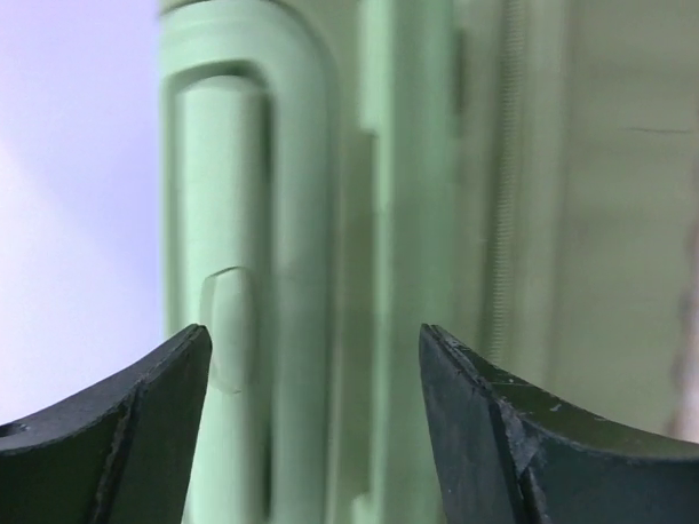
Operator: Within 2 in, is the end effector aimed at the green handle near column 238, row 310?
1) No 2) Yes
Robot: 2
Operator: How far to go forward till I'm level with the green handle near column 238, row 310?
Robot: 13 mm.
